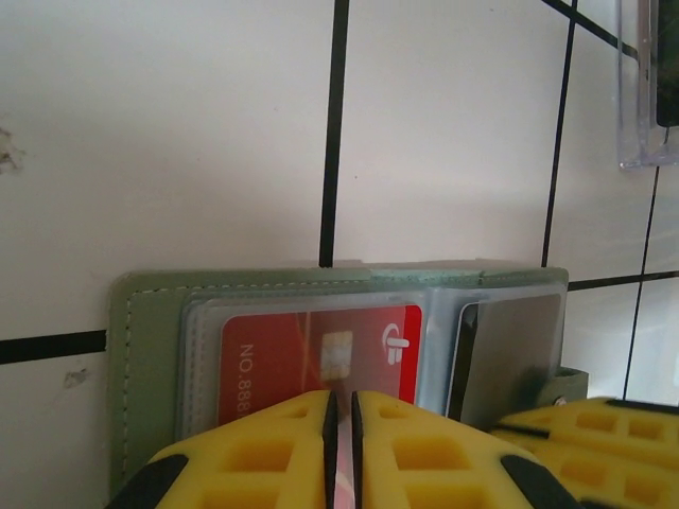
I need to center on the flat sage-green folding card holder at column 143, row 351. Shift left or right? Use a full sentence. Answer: In this image, the flat sage-green folding card holder at column 143, row 351 sits on the gripper's left.
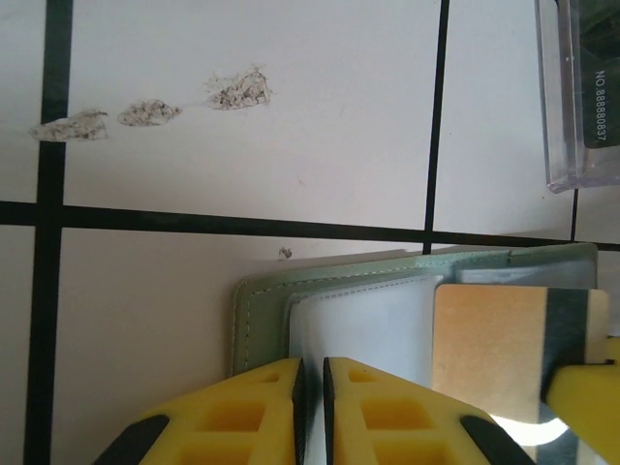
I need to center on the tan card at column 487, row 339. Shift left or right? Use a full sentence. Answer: In this image, the tan card at column 487, row 339 sits on the gripper's right.
